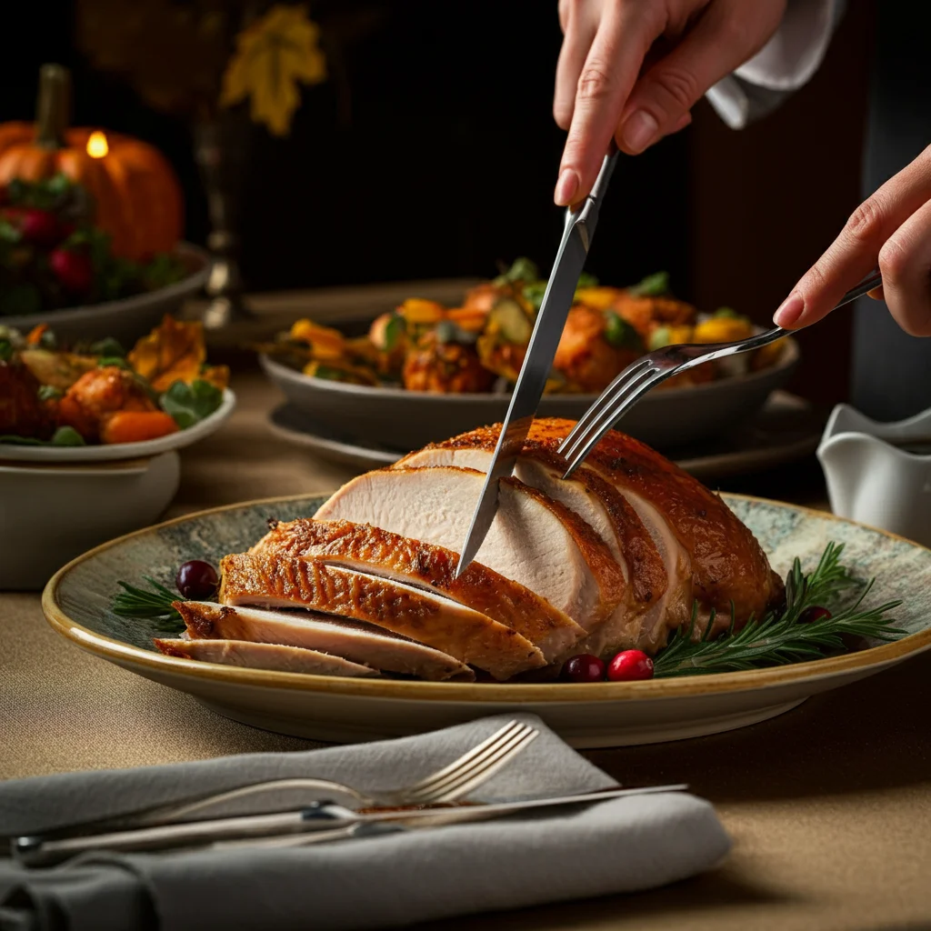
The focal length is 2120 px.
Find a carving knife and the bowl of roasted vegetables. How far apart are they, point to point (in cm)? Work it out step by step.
Carving knife: at (538, 354), depth: about 88.3 cm
Bowl of roasted vegetables: at (488, 355), depth: about 121.3 cm
Difference in the image plane: about 2.4 cm
Depth difference = 121.3 - 88.3 = 33.0 cm
Total distance = sqrt(difference in the image plane^2 + depth difference^2) = sqrt(2.4^2 + 33.0^2) = 33.1 cm
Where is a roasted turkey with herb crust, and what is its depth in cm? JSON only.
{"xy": [516, 576], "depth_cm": 85.7}
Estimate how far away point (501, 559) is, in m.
0.863
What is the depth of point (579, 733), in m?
0.790
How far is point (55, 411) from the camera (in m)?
1.036
